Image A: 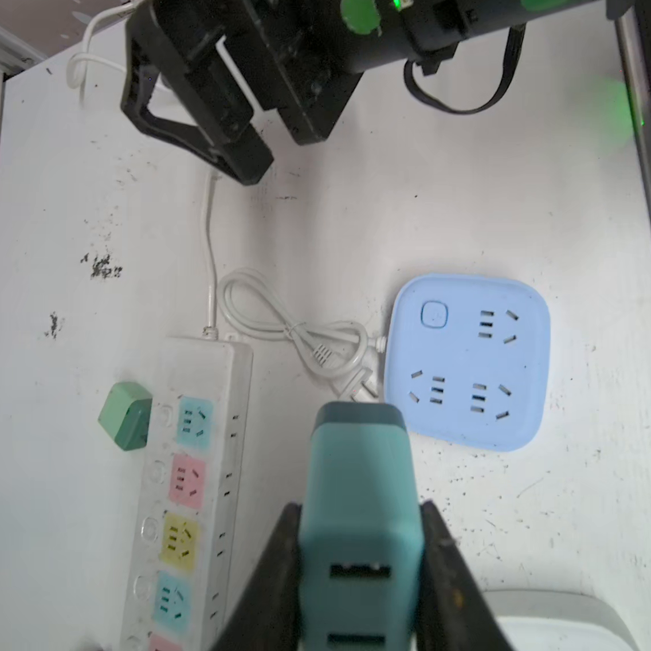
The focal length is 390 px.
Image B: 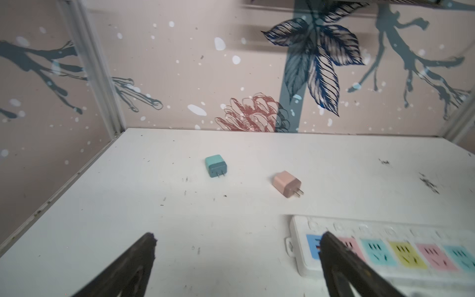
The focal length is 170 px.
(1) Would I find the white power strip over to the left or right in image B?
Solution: right
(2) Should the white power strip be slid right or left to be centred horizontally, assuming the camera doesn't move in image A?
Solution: right
